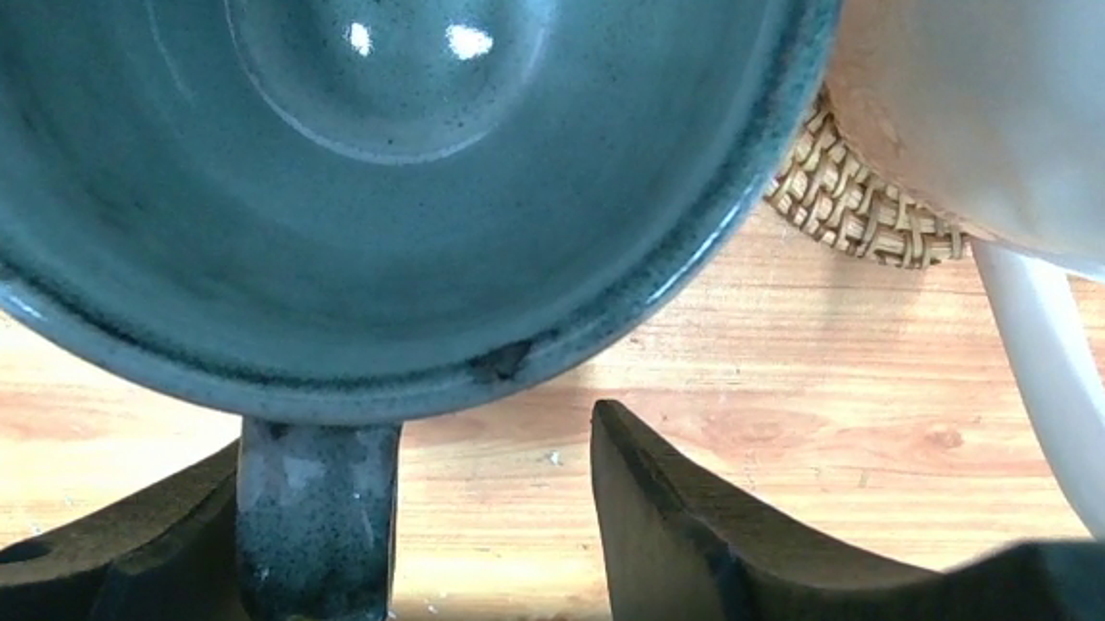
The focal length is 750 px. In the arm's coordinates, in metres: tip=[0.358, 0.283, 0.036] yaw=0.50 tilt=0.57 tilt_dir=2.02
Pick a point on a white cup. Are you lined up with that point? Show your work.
White cup: at (971, 58)
Spot straight below the gripper: (458, 385)
Offset right in the image ~ 0.064 m
Offset up in the image ~ 0.067 m
Image right, in the arm's axes = (cos(yaw), sin(yaw)) = (cos(0.50), sin(0.50)) = (0.878, 0.479)
Image up, in the arm's axes = (-sin(yaw), cos(yaw)) = (-0.479, 0.878)
Move = offset right * image right + offset up * image up = 0.064 * (0.878, 0.479) + 0.067 * (-0.479, 0.878) = (0.024, 0.089) m
Goal = tip + move = (0.358, 0.283) + (0.024, 0.089) = (0.382, 0.372) m
Length of the move = sqrt(0.024**2 + 0.089**2) = 0.092 m
Lined up (within 0.02 m)? 0.092 >= 0.02, so no
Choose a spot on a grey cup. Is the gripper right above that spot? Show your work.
Grey cup: at (318, 145)
Spot straight below the gripper: (458, 385)
Offset right in the image ~ -0.024 m
Offset up in the image ~ 0.053 m
Image right, in the arm's axes = (cos(yaw), sin(yaw)) = (cos(0.50), sin(0.50)) = (0.878, 0.479)
Image up, in the arm's axes = (-sin(yaw), cos(yaw)) = (-0.479, 0.878)
Move = offset right * image right + offset up * image up = -0.024 * (0.878, 0.479) + 0.053 * (-0.479, 0.878) = (-0.046, 0.035) m
Goal = tip + move = (0.358, 0.283) + (-0.046, 0.035) = (0.312, 0.318) m
Length of the move = sqrt((-0.046)**2 + 0.035**2) = 0.058 m
Lined up (within 0.02 m)? 0.058 >= 0.02, so no
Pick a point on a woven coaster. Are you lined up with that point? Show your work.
Woven coaster: at (823, 191)
Spot straight below the gripper: (458, 385)
Offset right in the image ~ 0.075 m
Offset up in the image ~ 0.043 m
Image right, in the arm's axes = (cos(yaw), sin(yaw)) = (cos(0.50), sin(0.50)) = (0.878, 0.479)
Image up, in the arm's axes = (-sin(yaw), cos(yaw)) = (-0.479, 0.878)
Move = offset right * image right + offset up * image up = 0.075 * (0.878, 0.479) + 0.043 * (-0.479, 0.878) = (0.045, 0.074) m
Goal = tip + move = (0.358, 0.283) + (0.045, 0.074) = (0.403, 0.357) m
Length of the move = sqrt(0.045**2 + 0.074**2) = 0.087 m
Lined up (within 0.02 m)? 0.087 >= 0.02, so no
